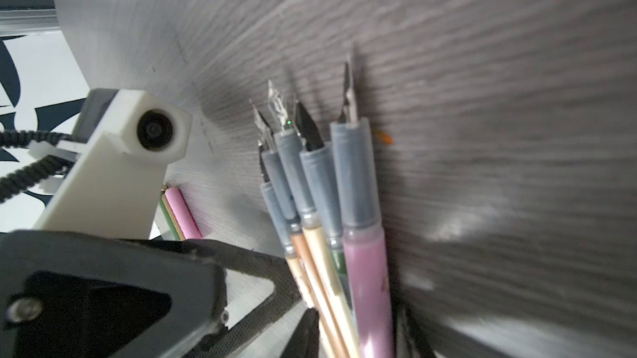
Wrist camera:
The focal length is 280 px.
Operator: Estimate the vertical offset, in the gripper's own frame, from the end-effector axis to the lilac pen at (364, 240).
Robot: 1.4 inches up.
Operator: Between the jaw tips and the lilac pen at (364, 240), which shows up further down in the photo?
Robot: The jaw tips.
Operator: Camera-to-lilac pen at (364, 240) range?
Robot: 3.0 inches.
